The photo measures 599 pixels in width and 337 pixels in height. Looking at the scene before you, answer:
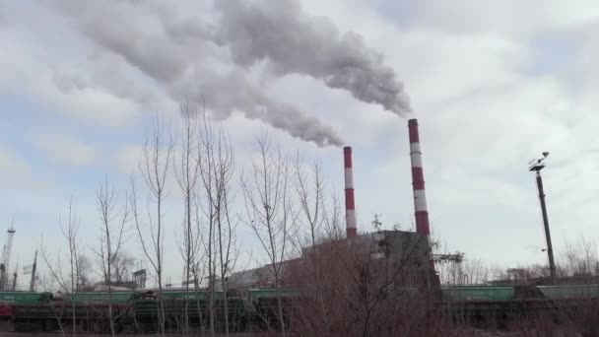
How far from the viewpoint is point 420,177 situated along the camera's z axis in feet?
100

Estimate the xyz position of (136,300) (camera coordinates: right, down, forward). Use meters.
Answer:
(-6.15, 4.96, 17.83)

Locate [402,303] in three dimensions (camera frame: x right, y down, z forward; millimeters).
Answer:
(1336, 1758, 6137)

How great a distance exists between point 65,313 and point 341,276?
606 inches

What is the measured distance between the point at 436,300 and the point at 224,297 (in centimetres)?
369

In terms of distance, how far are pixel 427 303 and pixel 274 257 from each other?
9.07 feet

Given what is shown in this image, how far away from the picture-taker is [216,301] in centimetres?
1109

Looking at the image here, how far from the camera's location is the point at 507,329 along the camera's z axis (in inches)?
628

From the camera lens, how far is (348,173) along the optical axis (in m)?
32.8

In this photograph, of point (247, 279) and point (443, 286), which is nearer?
point (443, 286)

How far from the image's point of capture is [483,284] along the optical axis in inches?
1016

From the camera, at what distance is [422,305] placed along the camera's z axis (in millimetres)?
6750

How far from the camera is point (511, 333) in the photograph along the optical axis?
1218cm

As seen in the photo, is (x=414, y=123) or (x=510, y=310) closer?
(x=510, y=310)

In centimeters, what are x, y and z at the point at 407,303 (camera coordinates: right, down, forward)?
(147, 184, 642)

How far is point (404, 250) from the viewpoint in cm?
773

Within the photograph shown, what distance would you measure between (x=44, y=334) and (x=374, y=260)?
621 inches

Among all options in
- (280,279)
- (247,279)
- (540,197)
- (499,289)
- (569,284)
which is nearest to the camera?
(280,279)

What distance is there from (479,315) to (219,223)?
13705 millimetres

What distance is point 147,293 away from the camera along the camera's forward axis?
18.7 metres

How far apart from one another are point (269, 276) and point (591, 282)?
34.2 feet

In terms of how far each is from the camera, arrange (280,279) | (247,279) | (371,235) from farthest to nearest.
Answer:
(247,279), (280,279), (371,235)

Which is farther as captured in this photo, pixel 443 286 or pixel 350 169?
pixel 350 169
